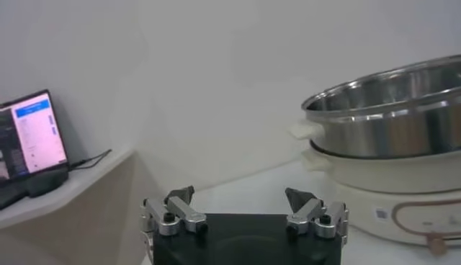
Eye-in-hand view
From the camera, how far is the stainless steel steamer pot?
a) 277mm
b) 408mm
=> a)
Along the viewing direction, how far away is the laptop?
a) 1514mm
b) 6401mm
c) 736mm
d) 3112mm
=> c)
